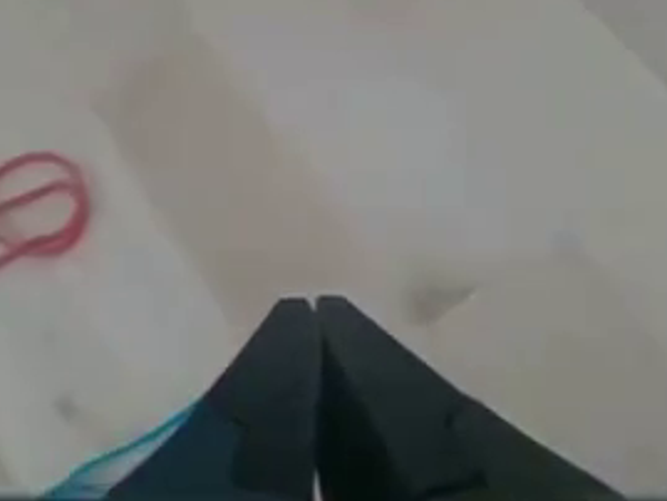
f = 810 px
farther from viewpoint the point at column 251, row 420 vs the point at column 30, row 97 ... point at column 30, row 97
the point at column 430, row 202 depth value (mm) ... 245
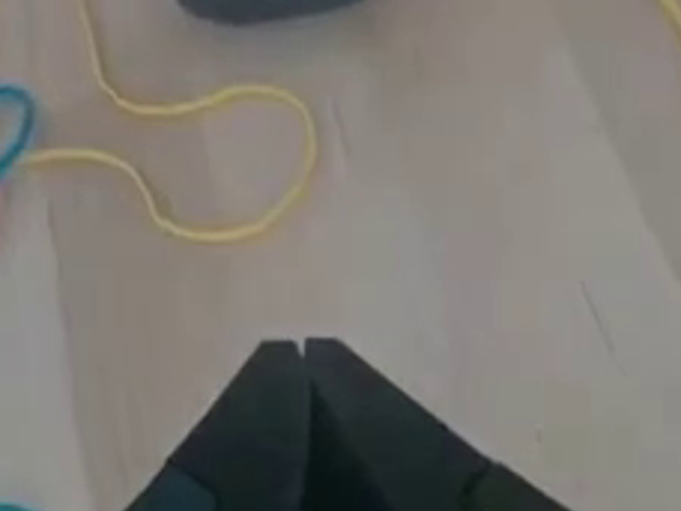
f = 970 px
farther from viewpoint the point at column 141, row 82 vs the point at column 117, row 467 ... point at column 141, row 82
the point at column 613, row 318 depth value (mm) ... 217
